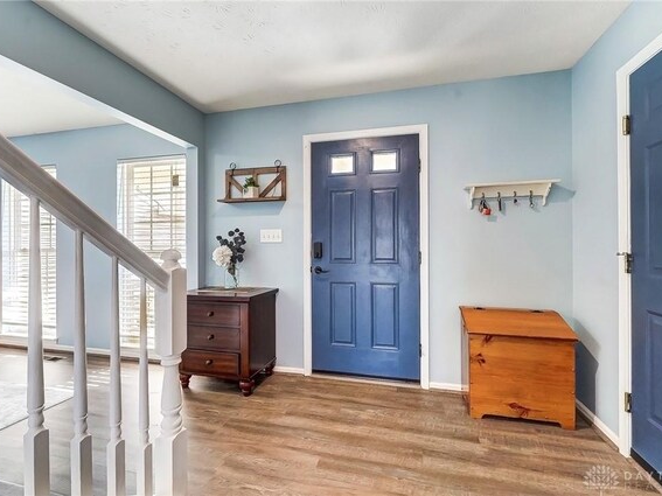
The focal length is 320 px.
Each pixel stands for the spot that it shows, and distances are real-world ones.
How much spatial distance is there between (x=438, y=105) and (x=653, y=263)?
5.75ft

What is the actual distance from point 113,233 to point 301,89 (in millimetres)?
2144

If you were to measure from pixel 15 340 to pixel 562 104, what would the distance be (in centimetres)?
583

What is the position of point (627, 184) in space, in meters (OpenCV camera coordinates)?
(1.60, -0.34, 1.69)

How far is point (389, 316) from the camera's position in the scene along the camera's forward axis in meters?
2.67

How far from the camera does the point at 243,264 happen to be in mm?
3038

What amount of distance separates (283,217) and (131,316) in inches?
75.7

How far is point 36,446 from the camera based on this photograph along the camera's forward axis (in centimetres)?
81

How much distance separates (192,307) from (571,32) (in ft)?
10.5

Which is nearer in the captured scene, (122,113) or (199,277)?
(122,113)

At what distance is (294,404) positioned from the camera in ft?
7.63

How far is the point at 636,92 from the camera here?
1.63 m

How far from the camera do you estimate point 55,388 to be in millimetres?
2644

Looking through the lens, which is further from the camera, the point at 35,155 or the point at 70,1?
the point at 35,155

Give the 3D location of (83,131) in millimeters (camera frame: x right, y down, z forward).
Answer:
(-2626, -1243, 3516)

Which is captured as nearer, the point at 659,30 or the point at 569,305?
the point at 659,30

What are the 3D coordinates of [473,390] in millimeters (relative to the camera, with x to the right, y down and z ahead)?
(916, 913, 2049)

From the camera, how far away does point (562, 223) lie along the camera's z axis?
2333 mm

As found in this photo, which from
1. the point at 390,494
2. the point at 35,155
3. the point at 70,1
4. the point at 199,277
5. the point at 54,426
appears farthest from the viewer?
the point at 35,155

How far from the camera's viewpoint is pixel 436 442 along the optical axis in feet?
6.01

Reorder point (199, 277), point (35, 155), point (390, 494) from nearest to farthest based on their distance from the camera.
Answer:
1. point (390, 494)
2. point (199, 277)
3. point (35, 155)

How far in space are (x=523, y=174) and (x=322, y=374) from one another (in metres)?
2.30

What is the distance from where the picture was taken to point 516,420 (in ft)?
6.67
